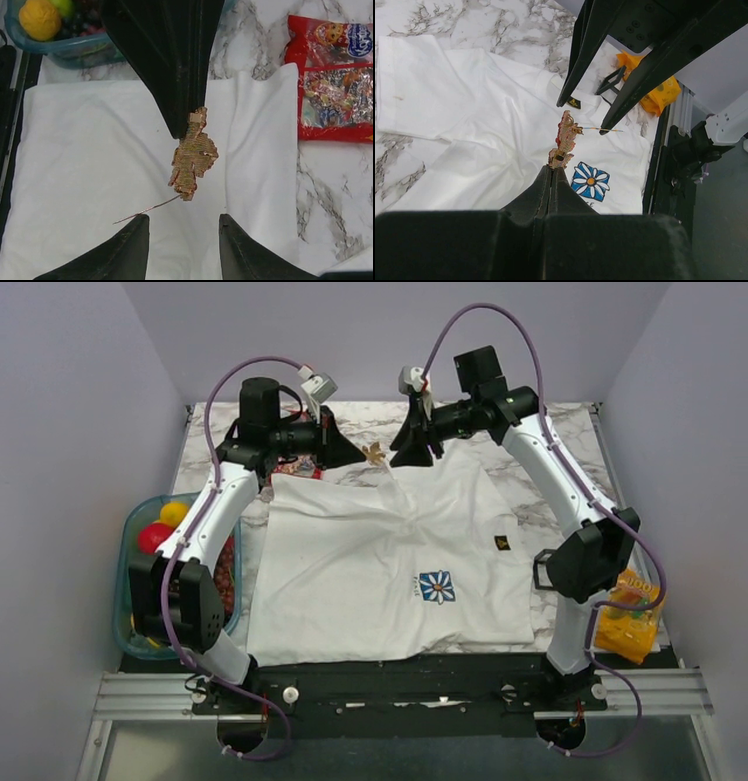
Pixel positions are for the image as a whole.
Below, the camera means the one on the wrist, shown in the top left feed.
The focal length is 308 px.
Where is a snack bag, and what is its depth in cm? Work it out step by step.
Pixel: (369, 79)
Endpoints: (362, 141), (367, 24)
Size in the image = sqrt((367 - 362)^2 + (141 - 24)^2) = 117 px
Real size ≈ 17.1 cm
Distance = focal length * real size / size in the image = 308 * 17.1 / 117 = 45.0 cm
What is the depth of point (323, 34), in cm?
45.1
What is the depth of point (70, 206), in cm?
44.5
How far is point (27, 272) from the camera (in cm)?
41.8
